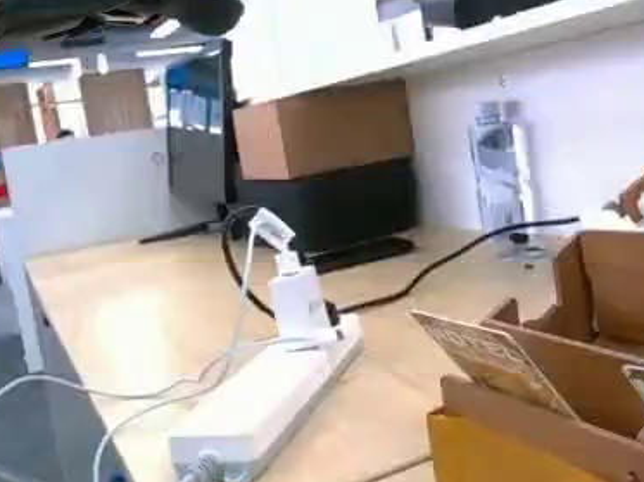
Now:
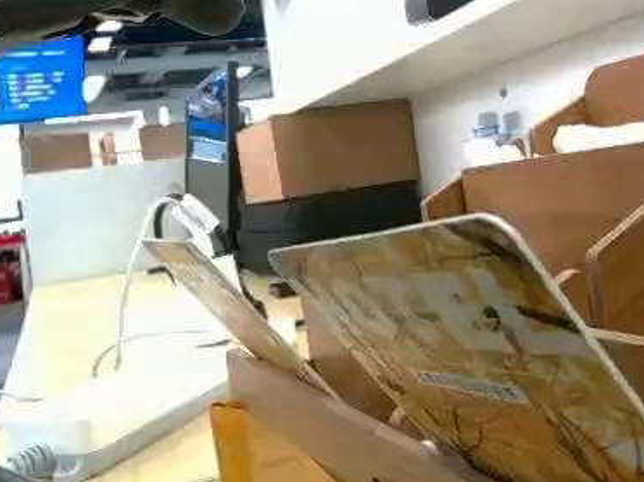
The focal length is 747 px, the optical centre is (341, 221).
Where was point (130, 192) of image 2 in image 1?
[115, 164]
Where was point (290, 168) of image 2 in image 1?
[296, 150]
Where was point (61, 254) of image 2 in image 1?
[51, 227]
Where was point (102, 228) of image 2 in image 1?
[87, 198]
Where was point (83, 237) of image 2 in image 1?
[68, 207]
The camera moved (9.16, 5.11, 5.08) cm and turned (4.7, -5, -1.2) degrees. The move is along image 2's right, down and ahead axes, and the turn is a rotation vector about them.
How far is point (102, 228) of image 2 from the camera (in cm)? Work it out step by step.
Match in image 1: (87, 198)
Lens distortion: small
Without the rotation = (87, 198) rotated by (-4.7, 5, 1.2) degrees = (158, 255)
Shift in x = 158 − 102 = 56 px
Pixels from centre = 158 − 341 = -183 px
Depth = (focal length × move right − pixels from centre × move ahead) / shift = (747 × 9.16 − (-183) × 5.08) / 56 = (6842.52 − (-929.64)) / 56 = 7772.16 / 56 = 138.8 cm
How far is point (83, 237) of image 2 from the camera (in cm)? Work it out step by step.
Match in image 1: (68, 207)
Lens distortion: small
Without the rotation = (68, 207) rotated by (-4.7, 5, 1.2) degrees = (139, 263)
Shift in x = 139 − 83 = 56 px
Pixels from centre = 139 − 341 = -202 px
Depth = (focal length × move right − pixels from centre × move ahead) / shift = (747 × 9.16 − (-202) × 5.08) / 56 = (6842.52 − (-1026.16)) / 56 = 7868.68 / 56 = 140.5 cm
